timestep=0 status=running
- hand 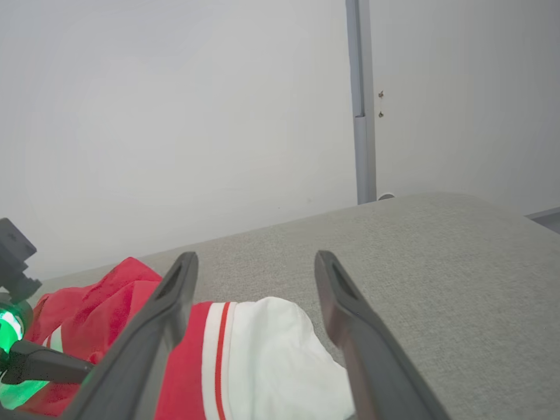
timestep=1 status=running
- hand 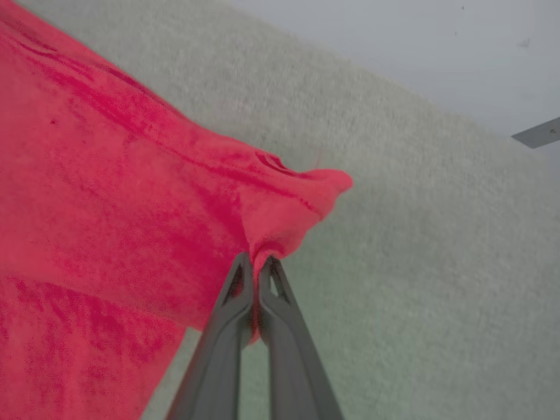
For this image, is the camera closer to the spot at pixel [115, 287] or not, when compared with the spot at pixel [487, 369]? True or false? True.
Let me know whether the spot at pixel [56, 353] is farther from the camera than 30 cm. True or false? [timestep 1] False.
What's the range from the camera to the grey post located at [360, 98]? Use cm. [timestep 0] 56.7 cm.
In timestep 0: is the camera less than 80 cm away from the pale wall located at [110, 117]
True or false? True.
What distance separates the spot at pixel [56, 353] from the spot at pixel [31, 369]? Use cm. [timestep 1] 1.5 cm.
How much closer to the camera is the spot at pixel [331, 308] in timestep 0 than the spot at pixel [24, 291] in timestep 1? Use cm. 5.7 cm.
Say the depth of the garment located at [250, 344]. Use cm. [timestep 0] 19.3 cm.
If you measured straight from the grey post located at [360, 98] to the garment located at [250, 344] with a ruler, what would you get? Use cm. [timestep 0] 51.1 cm.
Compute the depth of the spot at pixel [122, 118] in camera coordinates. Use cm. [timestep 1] 16.8 cm.
